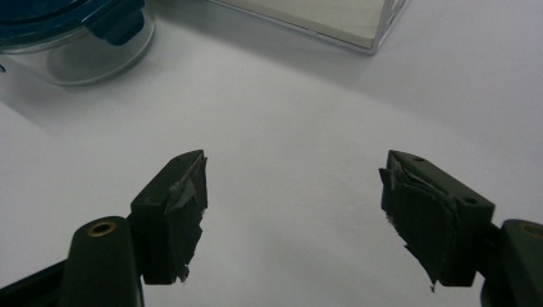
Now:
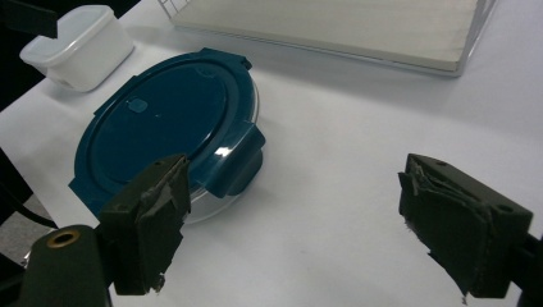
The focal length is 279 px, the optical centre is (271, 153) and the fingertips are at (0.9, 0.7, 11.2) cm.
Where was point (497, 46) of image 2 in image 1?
[408, 31]
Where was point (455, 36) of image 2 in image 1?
[373, 15]
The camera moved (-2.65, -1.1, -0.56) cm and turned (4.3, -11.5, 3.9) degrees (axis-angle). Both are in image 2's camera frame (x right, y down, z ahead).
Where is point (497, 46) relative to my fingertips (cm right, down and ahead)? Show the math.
In image 1: (408, 31)
Lens distortion: small
Without the rotation = (408, 31) rotated by (-4.3, 11.5, -3.9) degrees = (471, 30)
Disparity in x = 471 - 497 = -26 px
Pixels from centre = 471 - 271 = 200 px
Depth = (focal length * move right - pixels from centre * move ahead) / disparity = (279 * (-2.65) - 200 * (-0.56)) / (-26) = (-739.35 - (-112)) / (-26) = -627.35 / (-26) = 24.1 cm
Right of the camera ~ 19.8 cm
Down from the camera ~ -9.3 cm
Offset = (right, down, depth) - fingertips = (19.8, -9.3, 24.1) - (0.9, 0.7, 11.2) = (18.9, -10.0, 12.9) cm
Would the fingertips close on that exact spot? no
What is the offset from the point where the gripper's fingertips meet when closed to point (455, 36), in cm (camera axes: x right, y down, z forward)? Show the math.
In image 1: (373, 15)
Lens distortion: small
Without the rotation = (373, 15) rotated by (-4.3, 11.5, -3.9) degrees = (427, 20)
Disparity in x = 427 - 455 = -28 px
Pixels from centre = 427 - 271 = 156 px
Depth = (focal length * move right - pixels from centre * move ahead) / disparity = (279 * (-2.65) - 156 * (-0.56)) / (-28) = (-739.35 - (-87.36)) / (-28) = -651.99 / (-28) = 23.3 cm
Right of the camera ~ 15.5 cm
Down from the camera ~ -9.9 cm
Offset = (right, down, depth) - fingertips = (15.5, -9.9, 23.3) - (0.9, 0.7, 11.2) = (14.6, -10.6, 12.1) cm
Would the fingertips close on that exact spot? no
